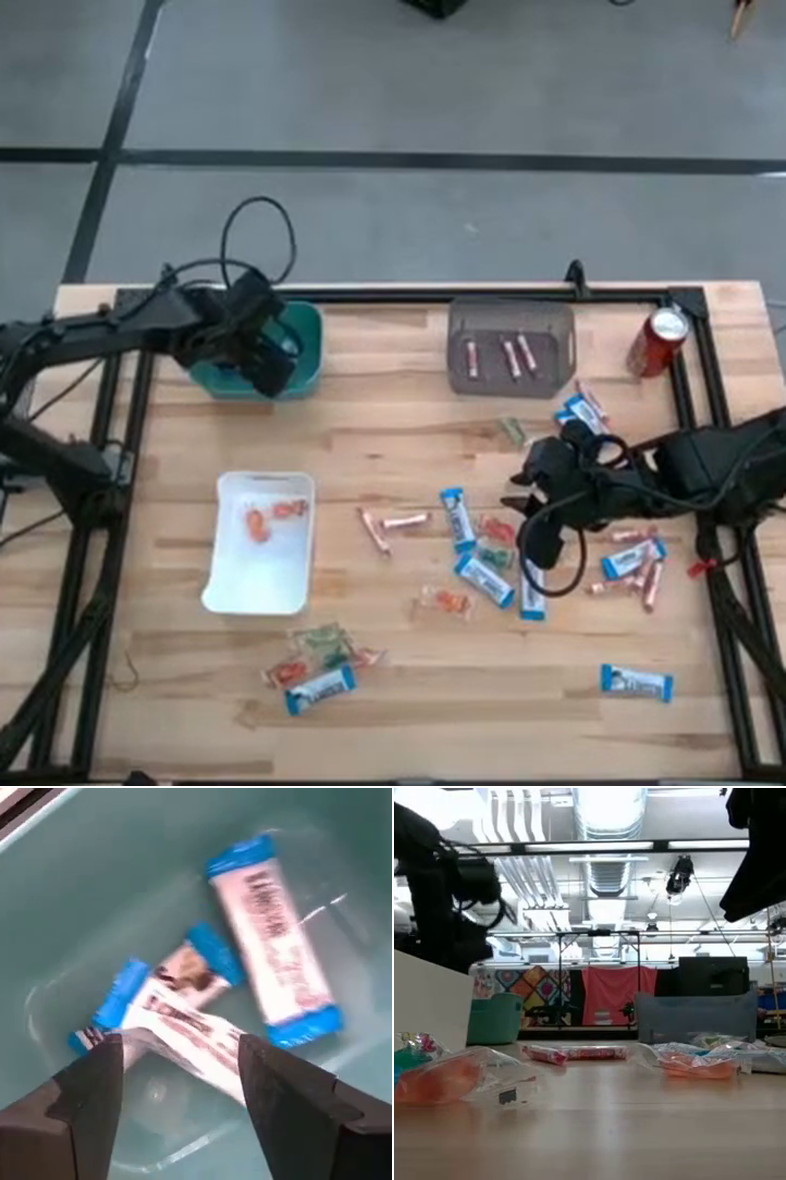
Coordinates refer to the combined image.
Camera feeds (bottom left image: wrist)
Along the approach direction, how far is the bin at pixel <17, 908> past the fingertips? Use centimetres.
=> approximately 4.3 centimetres
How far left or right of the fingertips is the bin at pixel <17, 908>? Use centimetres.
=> left by 6.2 centimetres
